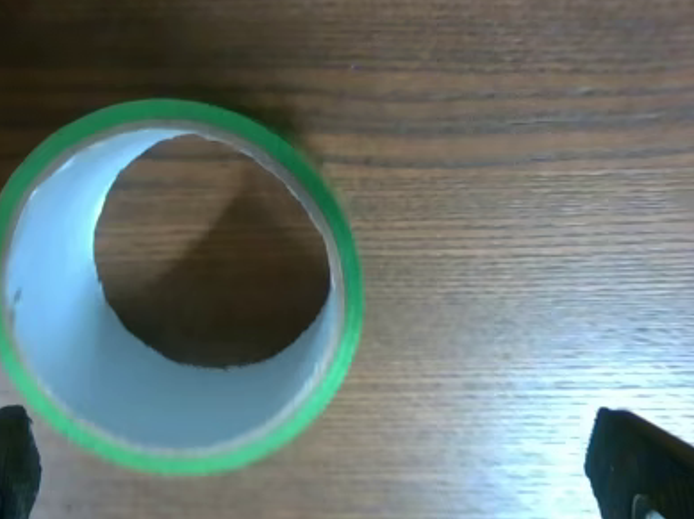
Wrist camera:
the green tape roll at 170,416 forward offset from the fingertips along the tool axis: 2.0 in.
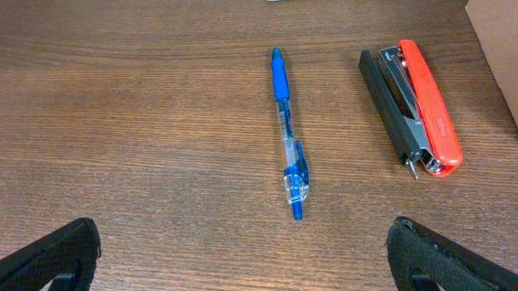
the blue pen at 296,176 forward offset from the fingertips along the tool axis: 3.5 in.
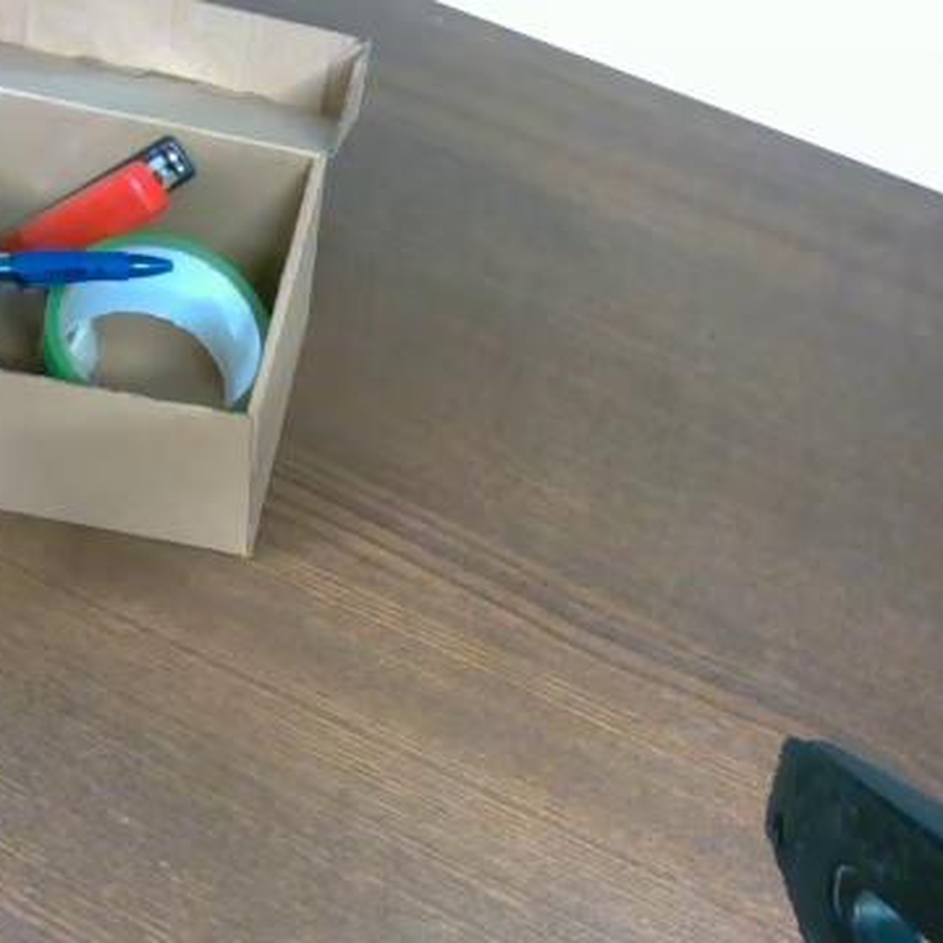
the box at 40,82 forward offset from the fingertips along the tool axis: 12.5 in.
